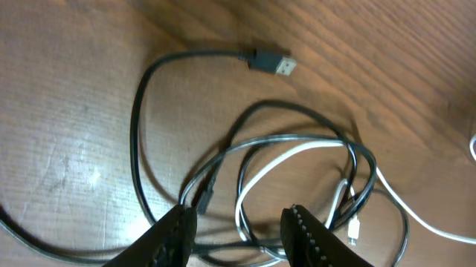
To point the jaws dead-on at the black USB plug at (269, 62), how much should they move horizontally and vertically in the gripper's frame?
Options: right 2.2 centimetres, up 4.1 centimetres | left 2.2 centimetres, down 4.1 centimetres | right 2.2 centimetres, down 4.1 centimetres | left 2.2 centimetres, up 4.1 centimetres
right 2.2 centimetres, up 4.1 centimetres
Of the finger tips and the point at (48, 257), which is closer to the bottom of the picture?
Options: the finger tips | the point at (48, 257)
the point at (48, 257)
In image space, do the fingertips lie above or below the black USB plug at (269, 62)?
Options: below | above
below
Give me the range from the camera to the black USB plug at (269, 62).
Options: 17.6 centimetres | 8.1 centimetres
17.6 centimetres
